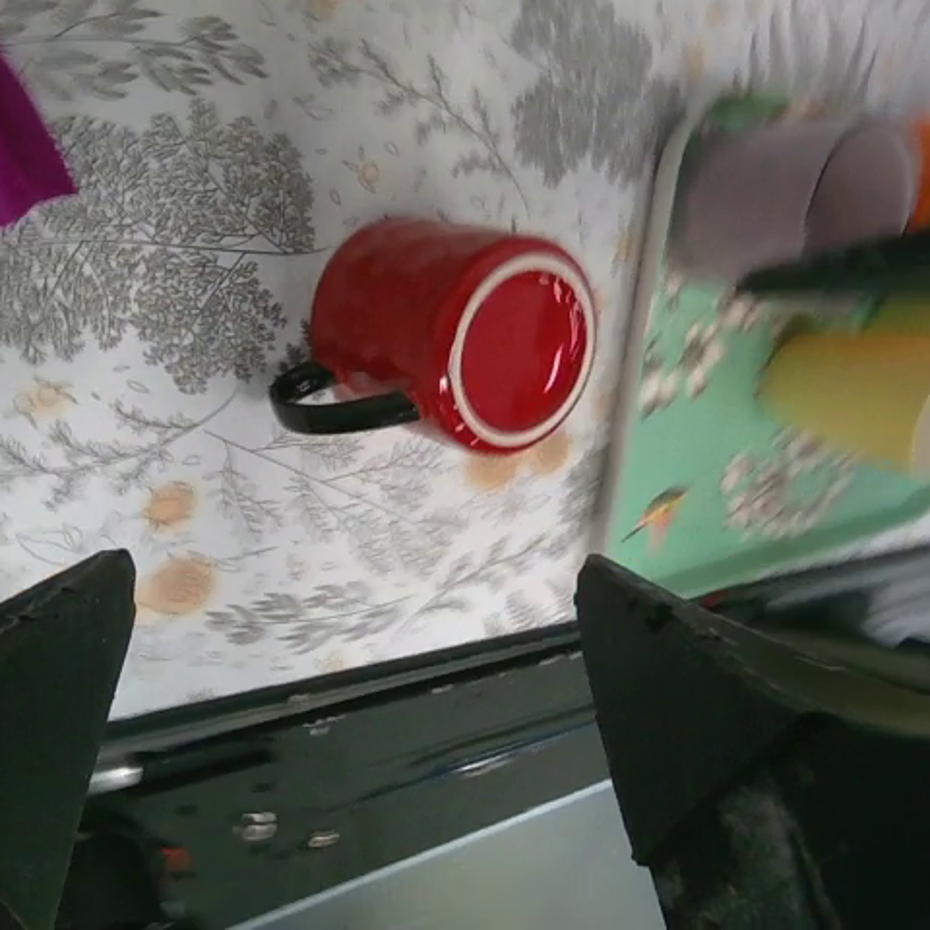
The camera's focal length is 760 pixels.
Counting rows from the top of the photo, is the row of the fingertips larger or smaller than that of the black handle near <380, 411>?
The row number is larger for the fingertips.

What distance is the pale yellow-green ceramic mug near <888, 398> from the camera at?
16.7 inches, roughly.

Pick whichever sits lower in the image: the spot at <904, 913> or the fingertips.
In the image, the spot at <904, 913> appears lower than the fingertips.

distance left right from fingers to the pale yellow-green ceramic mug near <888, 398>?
11.9 inches right, roughly.

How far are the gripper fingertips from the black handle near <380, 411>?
Looks like 5.1 inches.

